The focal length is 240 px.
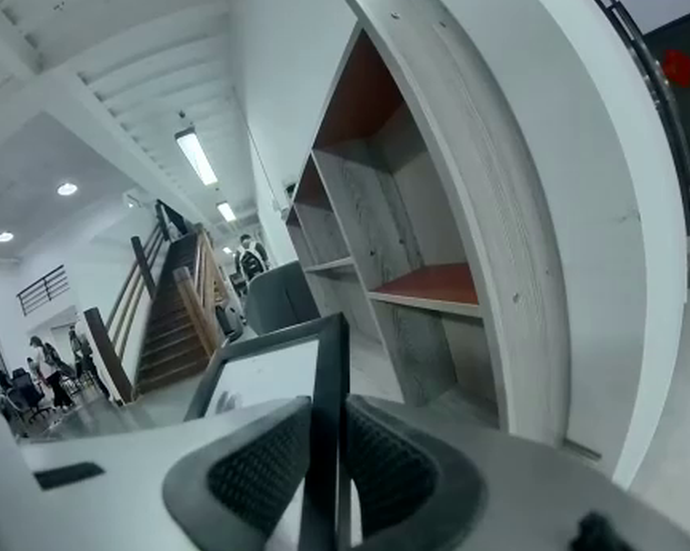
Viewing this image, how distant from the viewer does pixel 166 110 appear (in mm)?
1667

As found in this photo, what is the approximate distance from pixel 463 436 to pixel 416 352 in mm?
406

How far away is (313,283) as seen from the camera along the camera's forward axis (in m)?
1.011

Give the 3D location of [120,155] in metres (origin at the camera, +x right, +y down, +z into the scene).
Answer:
(-2.096, -1.152, 1.615)

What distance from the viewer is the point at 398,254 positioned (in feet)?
1.435

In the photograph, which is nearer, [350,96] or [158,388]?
[350,96]

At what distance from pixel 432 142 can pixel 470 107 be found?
65 millimetres

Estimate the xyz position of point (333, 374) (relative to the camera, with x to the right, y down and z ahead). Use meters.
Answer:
(-0.006, 0.051, 0.120)

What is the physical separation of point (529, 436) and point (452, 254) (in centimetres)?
27.6

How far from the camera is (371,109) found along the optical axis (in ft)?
1.065

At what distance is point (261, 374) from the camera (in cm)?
13.5

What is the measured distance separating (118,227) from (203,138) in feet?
8.891

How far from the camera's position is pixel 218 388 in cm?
13.4

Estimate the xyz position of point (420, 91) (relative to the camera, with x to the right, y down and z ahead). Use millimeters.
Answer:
(61, -145, 162)

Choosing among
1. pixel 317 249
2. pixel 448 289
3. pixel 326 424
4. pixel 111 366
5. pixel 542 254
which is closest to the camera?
pixel 326 424

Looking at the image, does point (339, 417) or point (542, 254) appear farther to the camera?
point (542, 254)

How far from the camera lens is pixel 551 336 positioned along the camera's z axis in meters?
0.209

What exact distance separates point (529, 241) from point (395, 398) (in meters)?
0.455

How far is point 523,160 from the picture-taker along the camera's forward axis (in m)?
0.197

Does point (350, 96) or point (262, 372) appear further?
point (350, 96)

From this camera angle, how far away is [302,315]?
1.147 m

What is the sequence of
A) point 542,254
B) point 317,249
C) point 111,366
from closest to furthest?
point 542,254
point 317,249
point 111,366

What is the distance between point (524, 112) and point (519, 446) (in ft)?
0.931
